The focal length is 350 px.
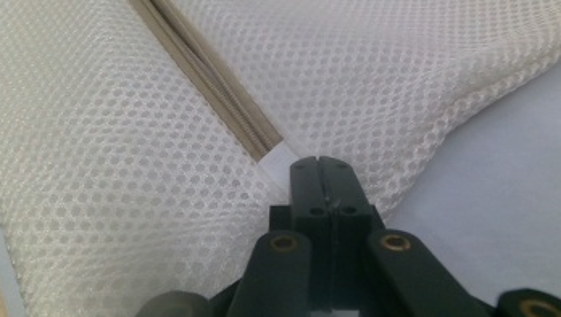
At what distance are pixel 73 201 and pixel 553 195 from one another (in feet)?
0.479

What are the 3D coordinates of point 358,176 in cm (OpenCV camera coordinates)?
(2.1, 0.5, 9.5)

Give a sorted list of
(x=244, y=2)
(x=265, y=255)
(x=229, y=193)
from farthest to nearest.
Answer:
(x=244, y=2), (x=229, y=193), (x=265, y=255)

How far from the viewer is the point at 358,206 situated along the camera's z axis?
0.075 meters

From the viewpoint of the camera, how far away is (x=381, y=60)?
0.391 feet

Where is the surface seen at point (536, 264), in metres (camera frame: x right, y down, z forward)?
(0.077, 0.032, 0.103)

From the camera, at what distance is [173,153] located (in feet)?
0.322

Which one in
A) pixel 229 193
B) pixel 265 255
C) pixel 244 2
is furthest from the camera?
pixel 244 2

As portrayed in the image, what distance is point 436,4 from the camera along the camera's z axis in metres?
0.155

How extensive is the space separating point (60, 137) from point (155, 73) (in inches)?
1.41

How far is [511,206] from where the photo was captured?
4.46 inches

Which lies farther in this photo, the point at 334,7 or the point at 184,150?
the point at 334,7

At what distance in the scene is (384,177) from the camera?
0.094 m

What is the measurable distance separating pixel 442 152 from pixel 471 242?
1.18 inches

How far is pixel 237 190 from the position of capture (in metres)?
0.094

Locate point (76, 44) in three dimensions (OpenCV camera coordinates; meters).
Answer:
(-0.077, -0.043, 0.134)

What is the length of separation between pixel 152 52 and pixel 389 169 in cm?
9.3

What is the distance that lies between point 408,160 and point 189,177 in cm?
6.0

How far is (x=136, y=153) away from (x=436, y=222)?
0.087 meters

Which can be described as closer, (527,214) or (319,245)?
(319,245)

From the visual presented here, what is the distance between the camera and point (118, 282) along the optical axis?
7.8cm

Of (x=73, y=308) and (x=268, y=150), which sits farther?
(x=268, y=150)

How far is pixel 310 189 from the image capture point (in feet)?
0.274
